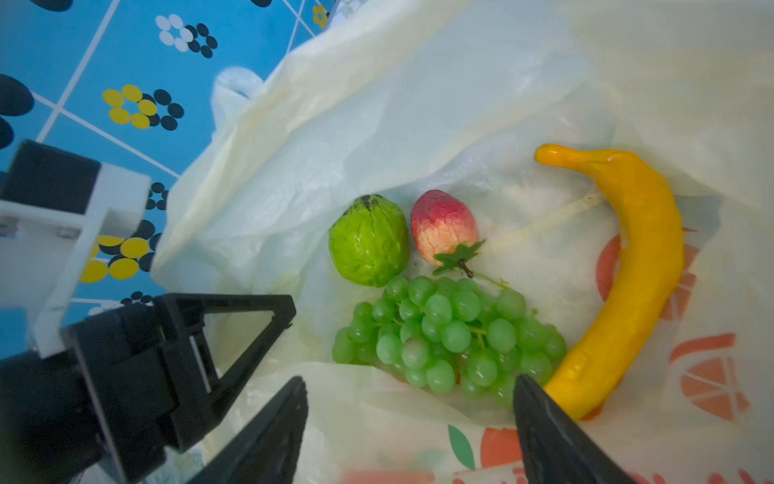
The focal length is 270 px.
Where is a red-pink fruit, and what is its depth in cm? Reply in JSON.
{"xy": [442, 226], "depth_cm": 20.0}
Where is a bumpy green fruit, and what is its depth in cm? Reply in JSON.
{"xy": [367, 240], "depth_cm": 21.0}
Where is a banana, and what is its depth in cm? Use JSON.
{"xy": [629, 272], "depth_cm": 16.3}
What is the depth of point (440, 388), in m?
0.173
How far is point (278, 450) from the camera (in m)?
0.072
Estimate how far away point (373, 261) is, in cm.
21.2
